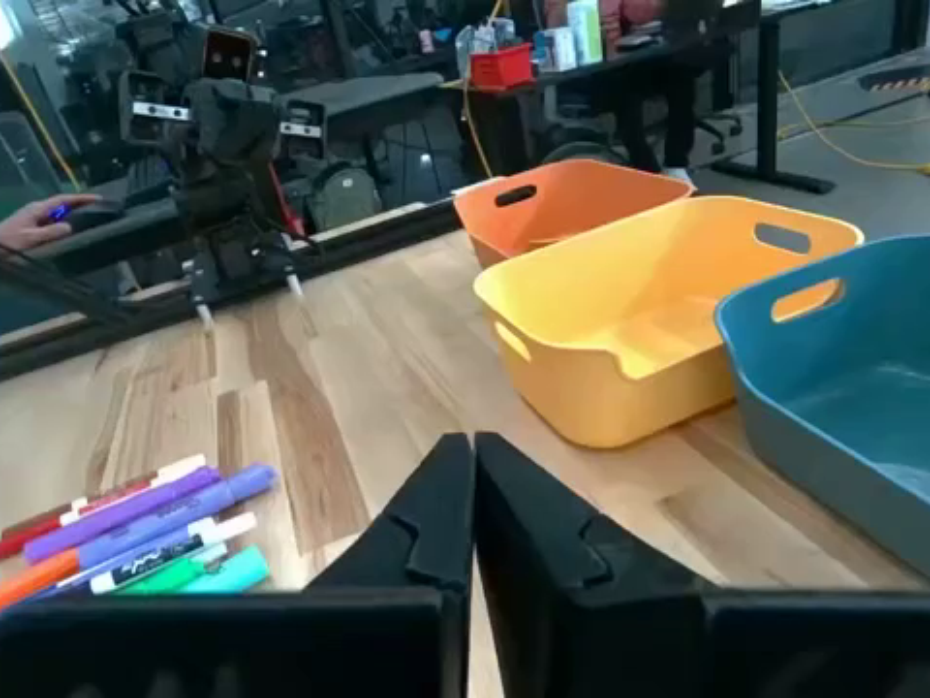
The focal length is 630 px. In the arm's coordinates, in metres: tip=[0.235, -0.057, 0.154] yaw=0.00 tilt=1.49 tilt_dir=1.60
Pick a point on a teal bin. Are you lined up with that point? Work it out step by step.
Teal bin: pixel (880, 377)
Going straight down, the gripper lands: below the image
Gap right in the image ≈ 0.216 m
Gap up in the image ≈ 0.220 m
Image right, in the arm's axes = (cos(yaw), sin(yaw)) = (cos(0.00), sin(0.00)) = (1.000, 0.000)
Image up, in the arm's axes = (-sin(yaw), cos(yaw)) = (0.000, 1.000)
Move = gap right × image right + gap up × image up = 0.216 × (1.000, 0.000) + 0.220 × (0.000, 1.000) = (0.216, 0.220) m
Target = tip + move = (0.235, -0.057) + (0.216, 0.220) = (0.451, 0.163) m
Length of the move = √(0.216² + 0.220²) = 0.308 m
Lined up (within 0.02 m)? 0.308 ≥ 0.02, so no
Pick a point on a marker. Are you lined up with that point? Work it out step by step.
Marker: pixel (140, 505)
Going straight down, the gripper lands: below the image
Gap right in the image ≈ -0.231 m
Gap up in the image ≈ 0.229 m
Image right, in the arm's axes = (cos(yaw), sin(yaw)) = (cos(0.00), sin(0.00)) = (1.000, 0.000)
Image up, in the arm's axes = (-sin(yaw), cos(yaw)) = (0.000, 1.000)
Move = gap right × image right + gap up × image up = -0.231 × (1.000, 0.000) + 0.229 × (0.000, 1.000) = (-0.231, 0.229) m
Target = tip + move = (0.235, -0.057) + (-0.231, 0.229) = (0.004, 0.172) m
Length of the move = √((-0.231)² + 0.229²) = 0.325 m
Lined up (within 0.02 m)? 0.325 ≥ 0.02, so no
